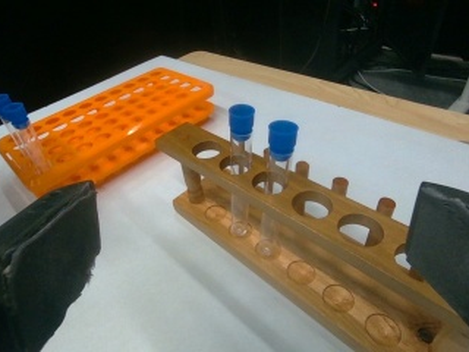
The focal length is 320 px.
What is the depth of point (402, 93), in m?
1.66
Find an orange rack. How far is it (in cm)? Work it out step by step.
Location: (107, 122)
Opposite edges: (17, 175), (213, 88)
Size in the image = √((213 − 17)² + (175 − 88)²) = 214 px
Physical size ≈ 23.8 cm
Distance from the camera = focal length × physical size / size in the image = 320 × 23.8 / 214 = 35.6 cm
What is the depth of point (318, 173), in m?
0.33
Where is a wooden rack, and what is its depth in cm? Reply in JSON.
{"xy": [290, 220], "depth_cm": 17.9}
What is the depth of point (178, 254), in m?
0.27
